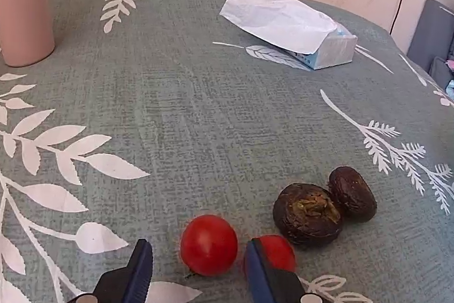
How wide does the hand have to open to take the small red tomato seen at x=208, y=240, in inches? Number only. 1.0
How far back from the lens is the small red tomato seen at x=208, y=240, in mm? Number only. 126
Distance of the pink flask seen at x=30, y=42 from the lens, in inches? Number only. 9.7
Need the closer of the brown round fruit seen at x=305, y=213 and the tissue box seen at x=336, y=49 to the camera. brown round fruit
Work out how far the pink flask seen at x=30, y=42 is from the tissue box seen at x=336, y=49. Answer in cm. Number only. 33.9
